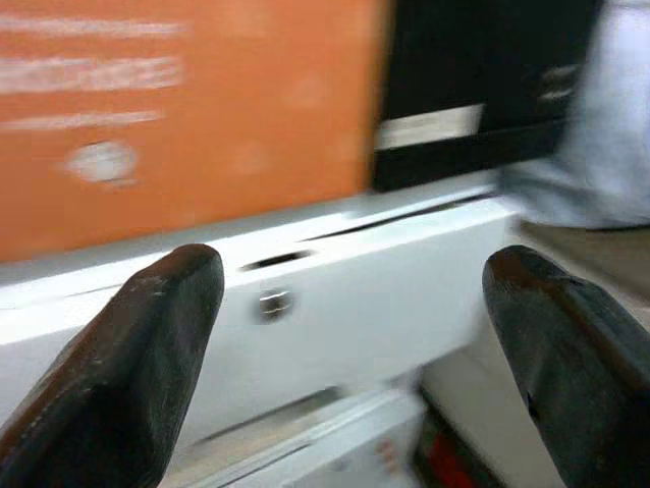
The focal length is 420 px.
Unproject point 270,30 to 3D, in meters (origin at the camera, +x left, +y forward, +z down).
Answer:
(0.026, 0.196, -0.101)

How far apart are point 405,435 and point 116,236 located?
1.470 feet

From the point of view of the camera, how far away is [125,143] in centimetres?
18.9

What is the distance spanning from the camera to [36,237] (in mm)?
192

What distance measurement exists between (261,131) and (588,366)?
191 mm

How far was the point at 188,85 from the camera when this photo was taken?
7.49 inches

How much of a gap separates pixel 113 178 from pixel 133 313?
15.2 cm

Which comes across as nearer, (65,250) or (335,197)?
(65,250)

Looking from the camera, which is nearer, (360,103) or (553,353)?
(553,353)

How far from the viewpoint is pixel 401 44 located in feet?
0.759

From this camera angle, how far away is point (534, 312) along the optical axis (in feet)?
0.253

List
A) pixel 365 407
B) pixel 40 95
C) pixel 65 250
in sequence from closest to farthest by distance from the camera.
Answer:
pixel 40 95 → pixel 65 250 → pixel 365 407

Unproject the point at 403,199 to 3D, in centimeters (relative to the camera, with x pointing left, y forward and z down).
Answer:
(-6.0, 31.5, -3.4)

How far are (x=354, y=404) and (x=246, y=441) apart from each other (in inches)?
4.89

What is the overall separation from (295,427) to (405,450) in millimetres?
196

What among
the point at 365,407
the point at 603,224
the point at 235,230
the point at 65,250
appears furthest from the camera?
the point at 365,407

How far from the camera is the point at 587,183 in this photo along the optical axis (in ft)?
1.166

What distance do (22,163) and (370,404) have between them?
415 millimetres

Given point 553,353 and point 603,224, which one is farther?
point 603,224

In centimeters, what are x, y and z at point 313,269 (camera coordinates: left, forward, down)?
(0.8, 27.2, 1.7)

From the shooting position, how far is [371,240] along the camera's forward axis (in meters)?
0.294

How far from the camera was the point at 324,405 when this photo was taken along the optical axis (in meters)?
0.447

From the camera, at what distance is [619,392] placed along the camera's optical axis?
0.057 metres
